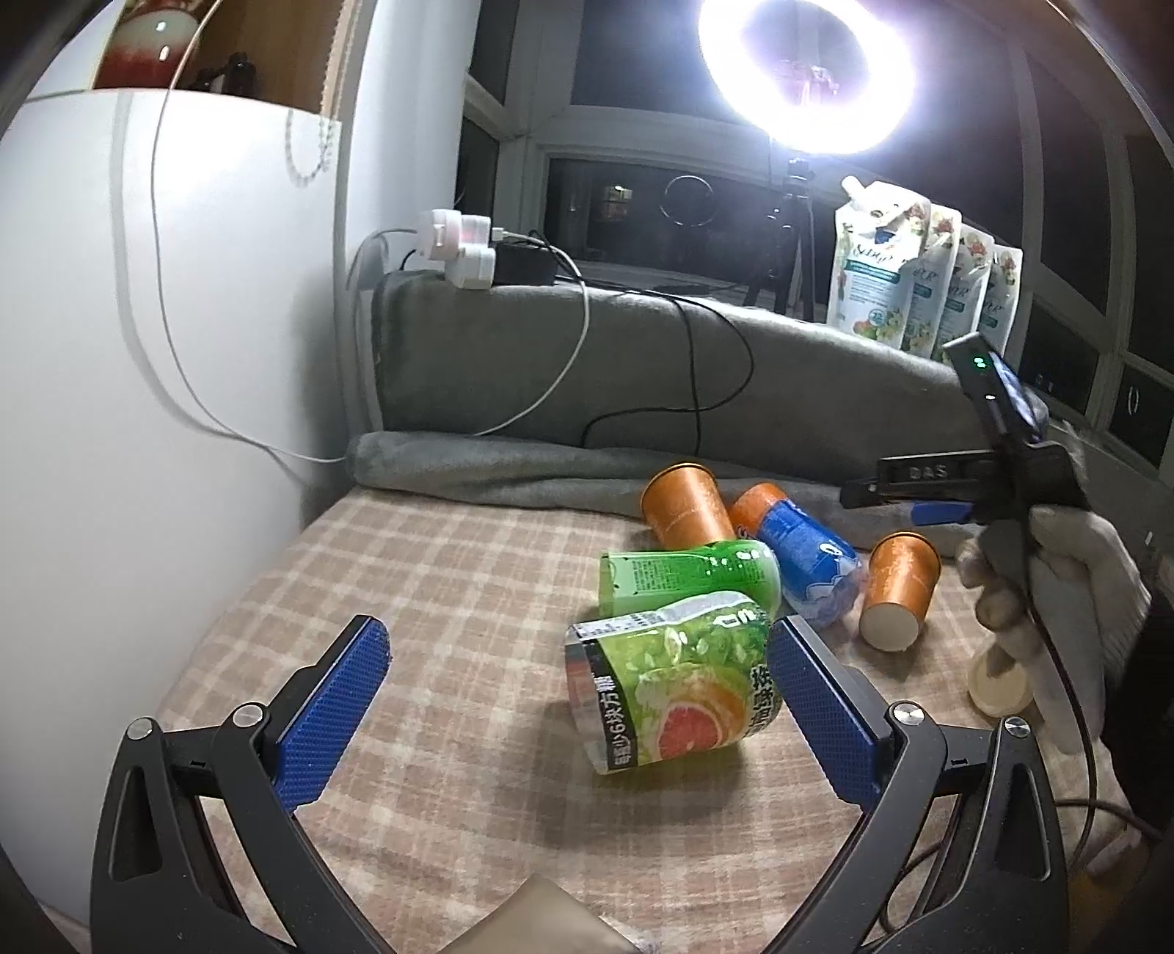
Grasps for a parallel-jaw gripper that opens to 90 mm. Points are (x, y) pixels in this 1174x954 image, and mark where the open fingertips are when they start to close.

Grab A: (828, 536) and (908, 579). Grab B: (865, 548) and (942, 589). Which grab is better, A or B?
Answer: B

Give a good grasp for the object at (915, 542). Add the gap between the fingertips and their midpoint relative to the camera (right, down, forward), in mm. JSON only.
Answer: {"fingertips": [[858, 572], [937, 611]], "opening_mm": 82, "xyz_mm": [256, 83, 289]}

